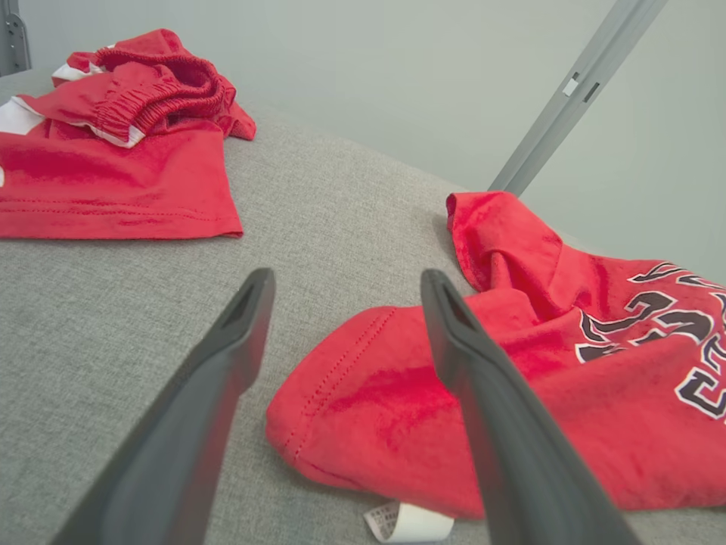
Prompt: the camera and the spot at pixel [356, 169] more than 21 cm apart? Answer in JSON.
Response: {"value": true}

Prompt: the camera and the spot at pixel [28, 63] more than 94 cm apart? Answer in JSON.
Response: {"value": false}

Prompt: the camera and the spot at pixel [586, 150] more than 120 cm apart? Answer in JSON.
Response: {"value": false}

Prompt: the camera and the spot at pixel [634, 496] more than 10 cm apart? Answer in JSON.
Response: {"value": true}

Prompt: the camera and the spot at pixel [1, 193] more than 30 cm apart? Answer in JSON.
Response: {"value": false}

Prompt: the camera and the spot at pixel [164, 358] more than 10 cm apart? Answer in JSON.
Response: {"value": true}

